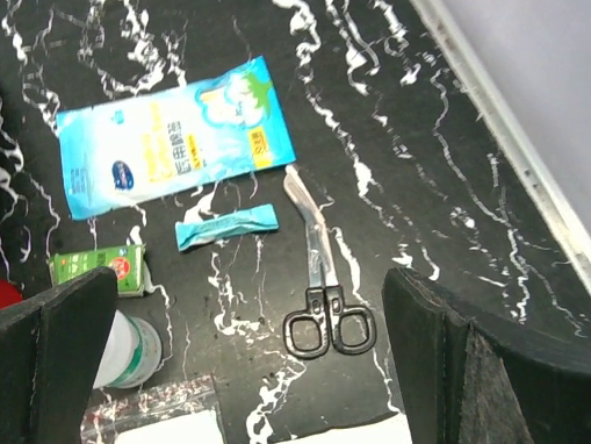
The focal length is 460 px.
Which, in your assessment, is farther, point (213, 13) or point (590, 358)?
point (213, 13)

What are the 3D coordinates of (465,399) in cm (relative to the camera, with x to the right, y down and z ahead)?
(3.3, 3.5, 9.0)

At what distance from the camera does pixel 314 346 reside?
0.310 meters

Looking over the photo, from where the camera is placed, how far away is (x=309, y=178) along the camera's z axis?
35.2 centimetres

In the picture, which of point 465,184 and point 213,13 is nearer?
point 465,184

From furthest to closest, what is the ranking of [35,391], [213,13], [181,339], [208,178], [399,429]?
[213,13]
[208,178]
[181,339]
[399,429]
[35,391]

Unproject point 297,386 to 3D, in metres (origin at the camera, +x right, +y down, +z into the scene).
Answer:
(0.001, 0.109, 0.302)

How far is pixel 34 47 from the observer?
1.294ft

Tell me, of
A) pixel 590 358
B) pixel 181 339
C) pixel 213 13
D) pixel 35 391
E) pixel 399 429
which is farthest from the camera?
pixel 213 13

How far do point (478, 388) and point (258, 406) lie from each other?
9.38 inches

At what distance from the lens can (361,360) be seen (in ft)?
1.009

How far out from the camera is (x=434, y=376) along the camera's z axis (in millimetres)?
106

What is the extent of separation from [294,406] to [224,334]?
6.6 centimetres

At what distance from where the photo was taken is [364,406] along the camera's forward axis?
0.298 m

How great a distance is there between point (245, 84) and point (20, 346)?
0.306 meters

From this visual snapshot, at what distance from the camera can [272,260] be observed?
0.330m

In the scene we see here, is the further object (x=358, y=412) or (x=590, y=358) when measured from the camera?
(x=358, y=412)

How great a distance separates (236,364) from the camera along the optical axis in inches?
12.05

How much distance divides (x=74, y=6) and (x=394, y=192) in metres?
0.335

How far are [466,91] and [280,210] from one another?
183 mm

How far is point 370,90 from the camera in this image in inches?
14.89

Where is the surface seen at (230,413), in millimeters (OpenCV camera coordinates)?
(-43, 125, 296)
